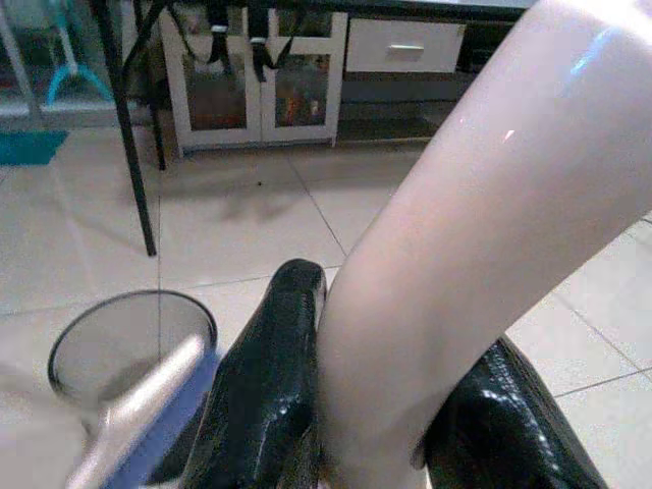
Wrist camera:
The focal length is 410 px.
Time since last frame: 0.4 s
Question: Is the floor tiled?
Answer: Yes, the floor is covered in pale tiles.

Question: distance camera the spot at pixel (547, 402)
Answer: About 5.6 cm

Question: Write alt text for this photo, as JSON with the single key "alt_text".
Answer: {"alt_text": "A glossy pale curved object between two shiny black gripper fingers, above a tiled floor with a cabinet in the background."}

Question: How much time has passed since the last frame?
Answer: 0.4 s have passed since the last frame.

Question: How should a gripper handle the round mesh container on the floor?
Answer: Grip it gently by the rim and keep it upright so that it doesn't bend or tip over.

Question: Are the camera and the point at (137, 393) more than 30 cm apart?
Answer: Yes

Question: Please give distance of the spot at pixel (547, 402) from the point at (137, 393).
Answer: About 58.1 cm

